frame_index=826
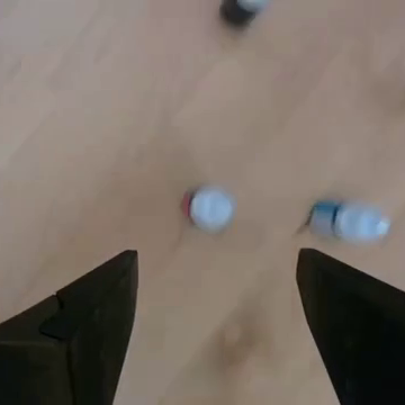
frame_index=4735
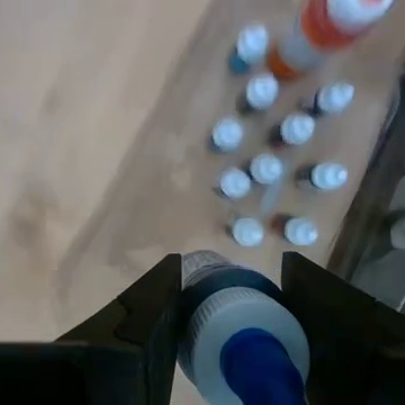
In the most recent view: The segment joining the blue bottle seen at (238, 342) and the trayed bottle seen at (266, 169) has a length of 20 cm.
